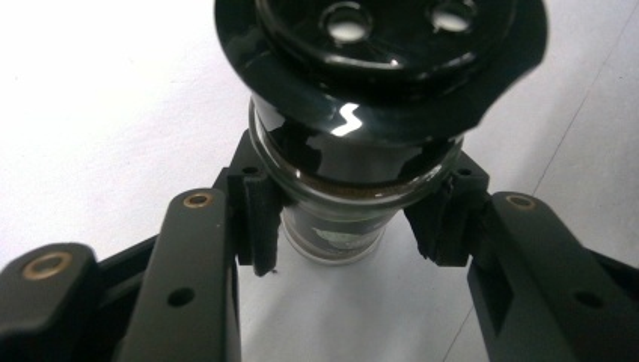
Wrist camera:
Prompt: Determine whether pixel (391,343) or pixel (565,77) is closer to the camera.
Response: pixel (391,343)

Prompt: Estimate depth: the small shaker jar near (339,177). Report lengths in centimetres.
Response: 4.8

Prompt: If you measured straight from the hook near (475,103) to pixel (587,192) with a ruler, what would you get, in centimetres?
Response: hook not visible

